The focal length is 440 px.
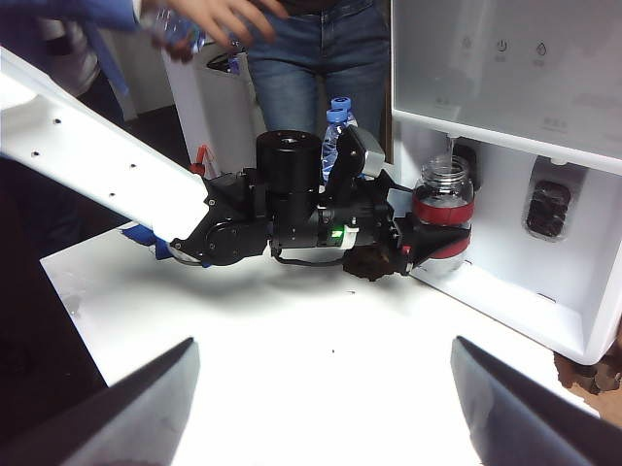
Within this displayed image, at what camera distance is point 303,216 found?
1.409 ft

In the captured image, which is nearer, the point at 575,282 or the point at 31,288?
the point at 575,282

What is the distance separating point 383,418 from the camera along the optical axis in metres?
0.415

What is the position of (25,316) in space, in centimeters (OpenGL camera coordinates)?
(-114.7, -33.3, -174.9)

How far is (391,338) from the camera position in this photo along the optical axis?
49.5 cm

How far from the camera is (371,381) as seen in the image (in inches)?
17.73

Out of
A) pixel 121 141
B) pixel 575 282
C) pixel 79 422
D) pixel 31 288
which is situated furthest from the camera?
pixel 31 288

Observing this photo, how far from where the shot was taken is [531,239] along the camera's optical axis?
46.5cm

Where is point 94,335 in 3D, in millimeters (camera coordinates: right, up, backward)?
(-273, -128, -547)

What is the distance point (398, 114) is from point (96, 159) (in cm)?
28.8

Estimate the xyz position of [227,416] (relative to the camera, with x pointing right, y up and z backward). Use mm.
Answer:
(-87, -181, -433)

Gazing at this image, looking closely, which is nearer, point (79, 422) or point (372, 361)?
point (79, 422)

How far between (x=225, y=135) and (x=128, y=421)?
2.035 m

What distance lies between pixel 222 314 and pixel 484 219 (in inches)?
13.11

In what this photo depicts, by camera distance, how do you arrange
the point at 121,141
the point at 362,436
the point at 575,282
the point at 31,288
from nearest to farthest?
the point at 121,141 < the point at 362,436 < the point at 575,282 < the point at 31,288

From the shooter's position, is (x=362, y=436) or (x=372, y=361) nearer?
(x=362, y=436)

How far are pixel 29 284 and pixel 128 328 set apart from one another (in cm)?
168.7

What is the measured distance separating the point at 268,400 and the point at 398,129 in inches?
12.40

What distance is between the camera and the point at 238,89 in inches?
70.73

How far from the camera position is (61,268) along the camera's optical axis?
0.673 m

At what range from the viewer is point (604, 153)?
331mm

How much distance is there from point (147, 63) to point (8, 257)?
57.76 inches

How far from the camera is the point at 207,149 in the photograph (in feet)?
7.210
